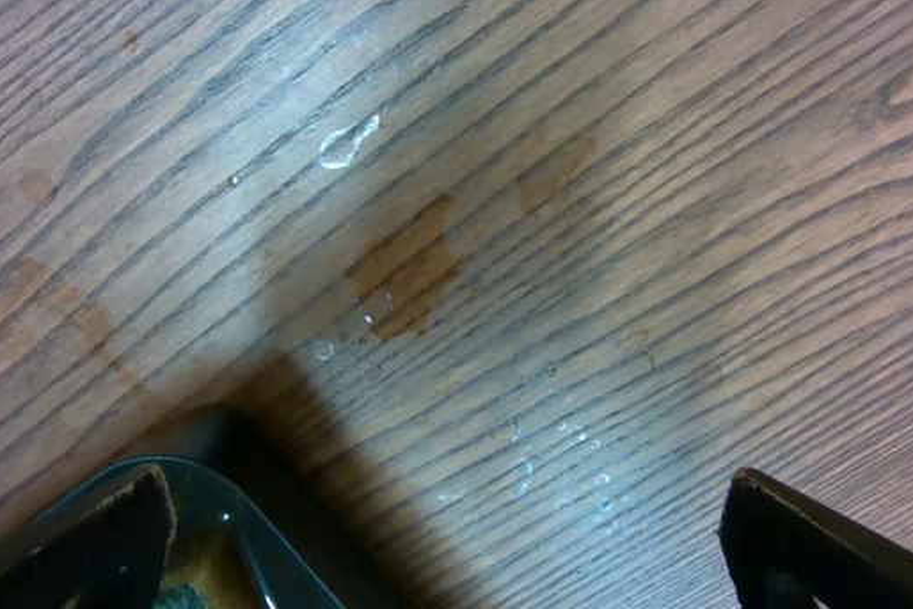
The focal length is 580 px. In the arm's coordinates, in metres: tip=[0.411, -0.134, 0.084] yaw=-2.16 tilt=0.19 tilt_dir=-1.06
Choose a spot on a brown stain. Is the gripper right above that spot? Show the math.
Brown stain: at (407, 263)
Going straight down, the gripper lands at: (420, 327)
Error right in the image ~ -0.003 m
Error up in the image ~ 0.021 m
Image right, in the arm's axes = (cos(yaw), sin(yaw)) = (cos(-2.16), sin(-2.16)) = (-0.556, -0.831)
Image up, in the arm's axes = (-sin(yaw), cos(yaw)) = (0.831, -0.556)
Move = error right * image right + error up * image up = -0.003 * (-0.556, -0.831) + 0.021 * (0.831, -0.556) = (0.019, -0.009) m
Goal = tip + move = (0.411, -0.134) + (0.019, -0.009) = (0.430, -0.143) m
Distance to move = sqrt(0.019**2 + (-0.009)**2) = 0.021 m
Lined up (within 0.02 m)? 0.021 >= 0.02, so no
